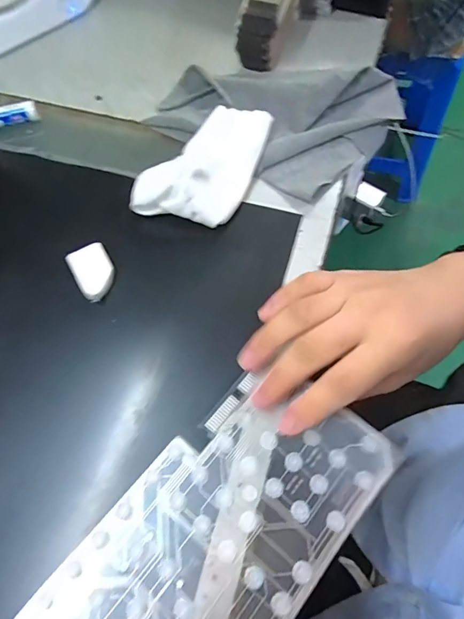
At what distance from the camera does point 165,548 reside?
0.231m

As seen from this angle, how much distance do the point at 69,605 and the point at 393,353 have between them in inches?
8.63

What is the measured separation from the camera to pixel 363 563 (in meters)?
0.364

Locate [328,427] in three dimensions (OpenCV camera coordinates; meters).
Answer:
(0.059, 0.072, 0.252)

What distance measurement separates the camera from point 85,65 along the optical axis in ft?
1.373

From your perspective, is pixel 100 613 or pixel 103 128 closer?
pixel 100 613

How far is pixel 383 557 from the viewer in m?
0.346

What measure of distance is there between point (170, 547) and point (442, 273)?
245 mm

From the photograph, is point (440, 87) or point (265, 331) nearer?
point (265, 331)

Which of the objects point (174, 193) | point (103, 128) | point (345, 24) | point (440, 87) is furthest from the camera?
point (440, 87)

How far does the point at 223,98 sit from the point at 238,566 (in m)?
0.358

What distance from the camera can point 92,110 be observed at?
0.392 m

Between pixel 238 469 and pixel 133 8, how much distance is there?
18.98 inches

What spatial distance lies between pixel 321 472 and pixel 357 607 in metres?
0.178

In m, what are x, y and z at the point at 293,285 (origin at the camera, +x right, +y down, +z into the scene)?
(0.039, -0.015, 0.258)

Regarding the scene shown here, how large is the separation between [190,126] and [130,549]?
32.5 centimetres

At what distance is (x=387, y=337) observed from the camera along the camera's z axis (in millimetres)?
225

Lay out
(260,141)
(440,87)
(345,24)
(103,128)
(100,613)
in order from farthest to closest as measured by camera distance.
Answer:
(440,87)
(345,24)
(103,128)
(260,141)
(100,613)

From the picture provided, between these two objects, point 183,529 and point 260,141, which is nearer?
point 183,529

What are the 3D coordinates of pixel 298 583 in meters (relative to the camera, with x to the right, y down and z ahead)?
(0.036, 0.149, 0.224)

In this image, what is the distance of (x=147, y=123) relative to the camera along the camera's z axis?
379 mm

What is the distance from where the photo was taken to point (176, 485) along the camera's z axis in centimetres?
24.4

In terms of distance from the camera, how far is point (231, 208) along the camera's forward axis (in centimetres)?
32.3
